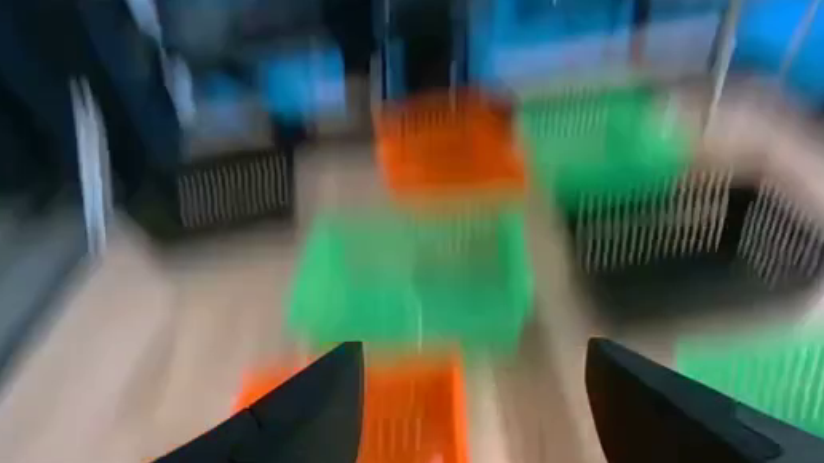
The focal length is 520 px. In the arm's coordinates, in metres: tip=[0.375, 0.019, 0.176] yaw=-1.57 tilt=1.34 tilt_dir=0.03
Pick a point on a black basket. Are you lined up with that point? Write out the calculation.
Black basket: at (700, 246)
Where the gripper would land if lowered straight down: below the image
Gap right in the image ≈ 0.177 m
Gap up in the image ≈ 0.264 m
Image right, in the arm's axes = (cos(yaw), sin(yaw)) = (cos(-1.57), sin(-1.57)) = (0.001, -1.000)
Image up, in the arm's axes = (-sin(yaw), cos(yaw)) = (1.000, 0.001)
Move = gap right × image right + gap up × image up = 0.177 × (0.001, -1.000) + 0.264 × (1.000, 0.001) = (0.264, -0.177) m
Goal = tip + move = (0.375, 0.019) + (0.264, -0.177) = (0.639, -0.158) m
Distance to move = √(0.264² + (-0.177)²) = 0.318 m
Lined up (within 0.02 m)? 0.318 ≥ 0.02, so no
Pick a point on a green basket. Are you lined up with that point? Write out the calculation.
Green basket: at (412, 281)
Where the gripper would land if lowered straight down: below the image
Gap right in the image ≈ -0.048 m
Gap up in the image ≈ 0.258 m
Image right, in the arm's axes = (cos(yaw), sin(yaw)) = (cos(-1.57), sin(-1.57)) = (0.001, -1.000)
Image up, in the arm's axes = (-sin(yaw), cos(yaw)) = (1.000, 0.001)
Move = gap right × image right + gap up × image up = -0.048 × (0.001, -1.000) + 0.258 × (1.000, 0.001) = (0.258, 0.048) m
Goal = tip + move = (0.375, 0.019) + (0.258, 0.048) = (0.633, 0.067) m
Distance to move = √(0.258² + 0.048²) = 0.262 m
Lined up (within 0.02 m)? 0.262 ≥ 0.02, so no
